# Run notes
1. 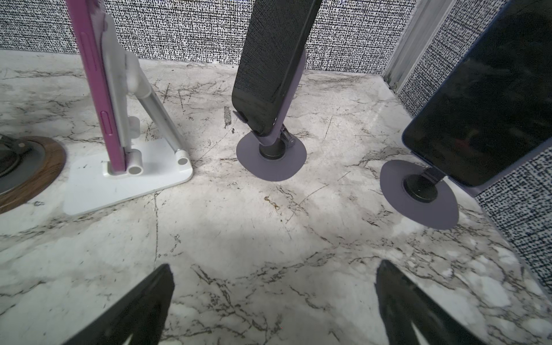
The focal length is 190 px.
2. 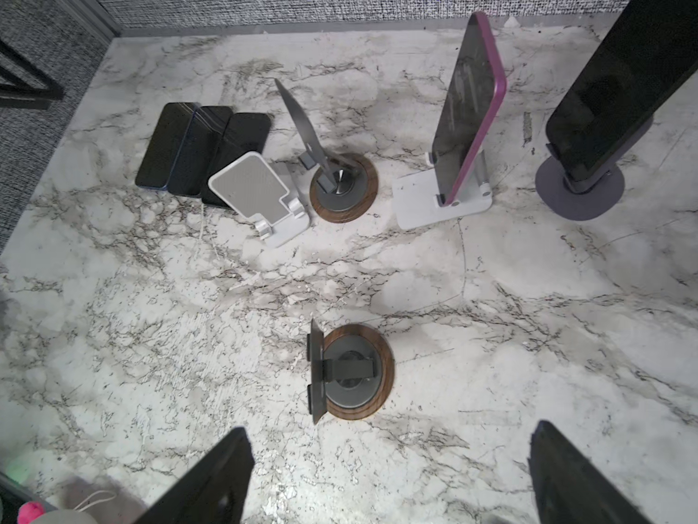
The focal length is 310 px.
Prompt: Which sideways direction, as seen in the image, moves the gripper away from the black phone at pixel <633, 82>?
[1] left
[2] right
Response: 1

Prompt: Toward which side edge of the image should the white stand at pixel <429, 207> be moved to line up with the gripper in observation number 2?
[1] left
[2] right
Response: 1

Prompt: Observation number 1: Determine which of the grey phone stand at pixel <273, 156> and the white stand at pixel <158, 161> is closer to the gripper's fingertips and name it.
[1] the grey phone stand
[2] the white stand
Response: 1

